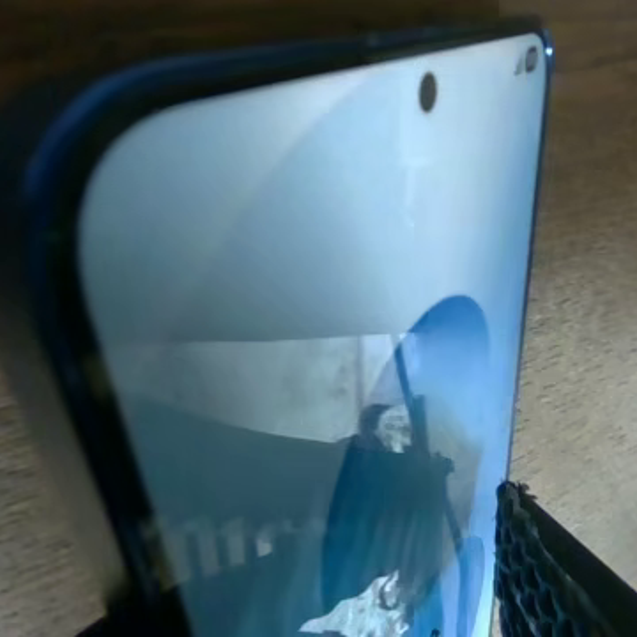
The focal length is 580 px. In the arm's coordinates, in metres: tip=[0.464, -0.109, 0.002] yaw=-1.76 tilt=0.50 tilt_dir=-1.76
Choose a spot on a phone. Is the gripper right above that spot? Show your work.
Phone: pixel (246, 214)
Where the gripper would land: (381, 522)
Error right in the picture ≈ -0.018 m
Error up in the picture ≈ 0.055 m
Picture right, in the arm's axes = (cos(yaw), sin(yaw)) = (cos(-1.76), sin(-1.76)) = (-0.188, -0.982)
Picture up, in the arm's axes = (-sin(yaw), cos(yaw)) = (0.982, -0.188)
Move = error right × picture right + error up × picture up = -0.018 × (-0.188, -0.982) + 0.055 × (0.982, -0.188) = (0.057, 0.007) m
Target = tip + move = (0.464, -0.109) + (0.057, 0.007) = (0.521, -0.102) m
Distance to move = √(0.057² + 0.007²) = 0.057 m
Lined up (within 0.02 m)? 0.057 ≥ 0.02, so no
